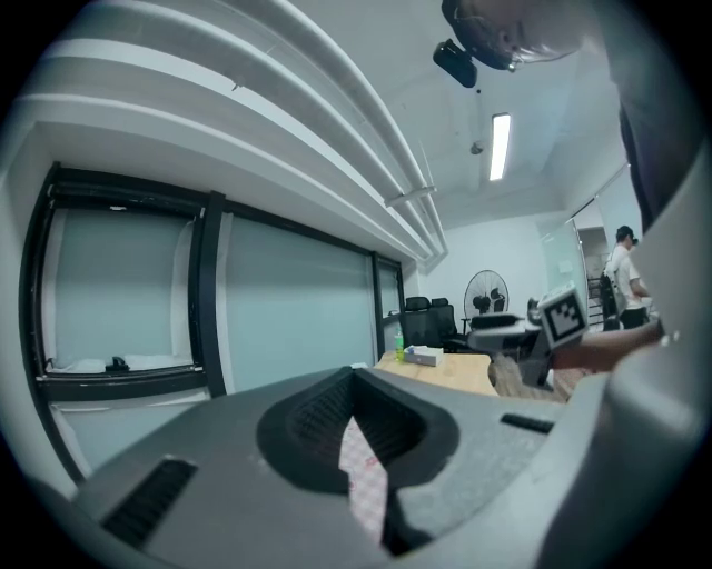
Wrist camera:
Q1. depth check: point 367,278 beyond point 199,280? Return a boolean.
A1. True

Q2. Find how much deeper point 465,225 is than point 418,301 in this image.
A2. Just about 1.04 m.

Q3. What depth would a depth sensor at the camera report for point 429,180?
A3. The camera is 2.69 m from point 429,180.

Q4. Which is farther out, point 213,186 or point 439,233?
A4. Point 439,233 is the more distant one.

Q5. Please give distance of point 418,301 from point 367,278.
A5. About 0.69 m.

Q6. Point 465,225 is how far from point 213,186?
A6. That's roughly 3.91 m.

